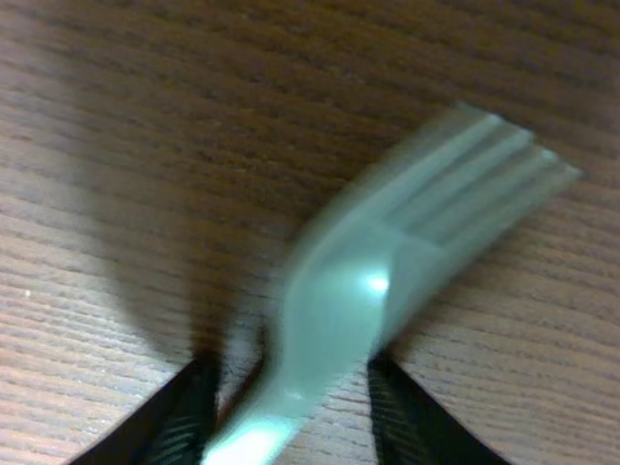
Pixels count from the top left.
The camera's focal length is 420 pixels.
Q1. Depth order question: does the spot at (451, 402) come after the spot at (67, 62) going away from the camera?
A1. Yes

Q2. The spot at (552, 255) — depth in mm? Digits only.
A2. 81

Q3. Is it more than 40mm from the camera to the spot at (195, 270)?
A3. Yes

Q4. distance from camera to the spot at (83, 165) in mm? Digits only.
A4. 69

